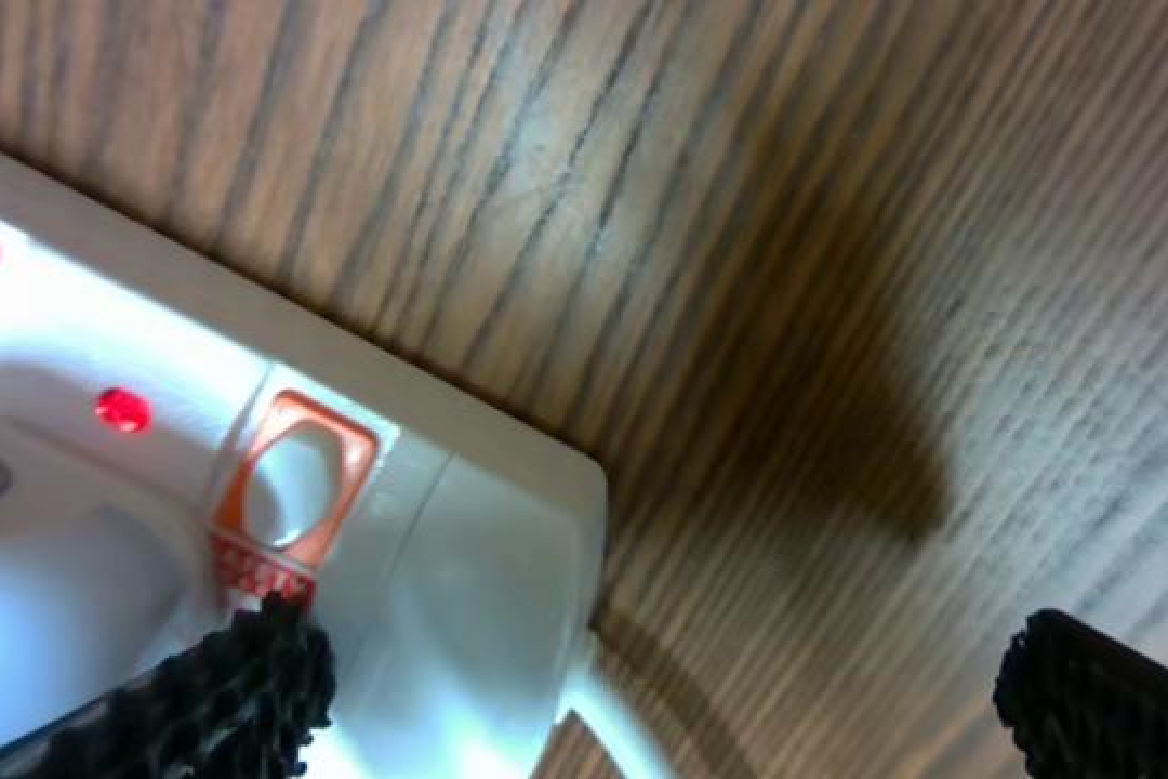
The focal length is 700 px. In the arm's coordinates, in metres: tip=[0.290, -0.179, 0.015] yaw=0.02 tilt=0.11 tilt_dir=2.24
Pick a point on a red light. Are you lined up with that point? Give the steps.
Red light: at (122, 410)
Spot straight below the gripper: (691, 541)
Offset right in the image ≈ -0.074 m
Offset up in the image ≈ 0.031 m
Image right, in the arm's axes = (cos(yaw), sin(yaw)) = (cos(0.02), sin(0.02)) = (1.000, 0.020)
Image up, in the arm's axes = (-sin(yaw), cos(yaw)) = (-0.020, 1.000)
Move = offset right · image right + offset up · image up = -0.074 · (1.000, 0.020) + 0.031 · (-0.020, 1.000) = (-0.075, 0.030) m
Goal = tip + move = (0.290, -0.179) + (-0.075, 0.030) = (0.215, -0.149) m
Distance to move = √((-0.075)² + 0.030²) = 0.081 m
Lined up (within 0.02 m)? 0.081 ≥ 0.02, so no
